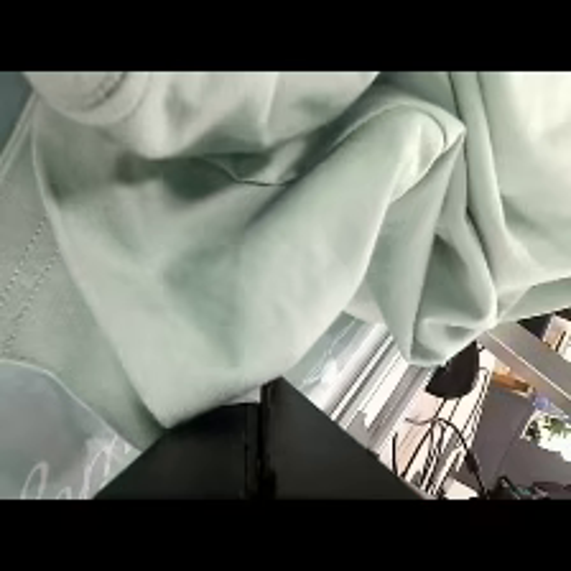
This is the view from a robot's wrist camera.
From the lens, the spot at pixel [49, 396] is about 18.7 centimetres away.
Comparing how far the spot at pixel [409, 442] and the spot at pixel [31, 110] are from the camera, the nearer is the spot at pixel [31, 110].
The spot at pixel [500, 345] is more remote from the camera than the spot at pixel [105, 457] by 23.2 centimetres.
Between the spot at pixel [26, 319] and the spot at pixel [340, 347], the lens is nearest to the spot at pixel [26, 319].
